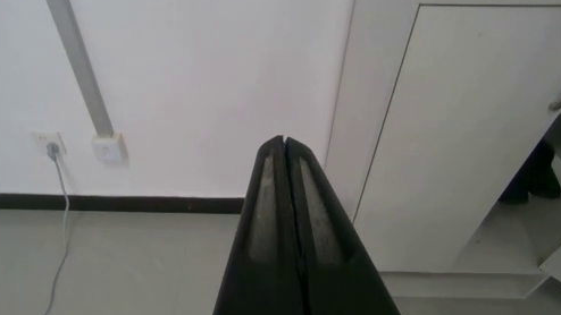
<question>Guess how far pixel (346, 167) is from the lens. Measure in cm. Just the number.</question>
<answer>78.0</answer>
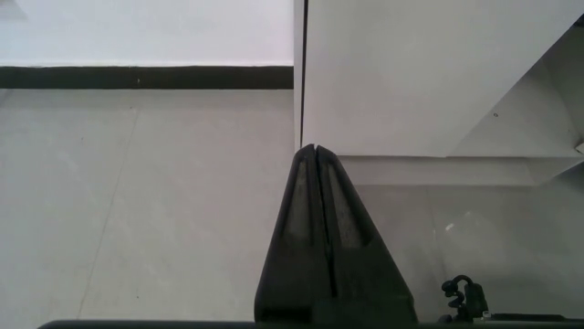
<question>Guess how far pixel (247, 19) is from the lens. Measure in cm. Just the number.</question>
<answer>60.3</answer>
